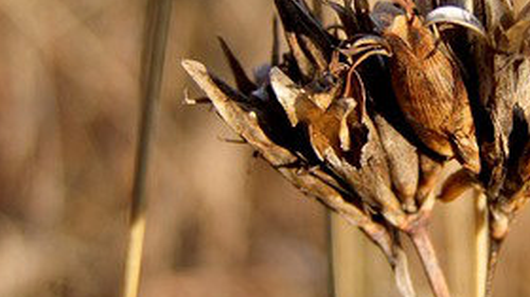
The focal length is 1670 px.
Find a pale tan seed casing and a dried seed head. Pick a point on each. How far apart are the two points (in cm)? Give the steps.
Pale tan seed casing: at (432, 91), depth ≈ 12.4 cm
Dried seed head: at (451, 89), depth ≈ 12.4 cm
Offset in the image plane ≈ 0.1 cm
Depth offset = 12.4 - 12.4 = 0.0 cm
Distance = √(offset in the image plane² + depth offset²) = √(0.1² + 0.0²) = 0.1 cm
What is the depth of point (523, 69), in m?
0.125
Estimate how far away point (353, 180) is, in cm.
12.6
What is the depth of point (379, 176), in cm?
12.6
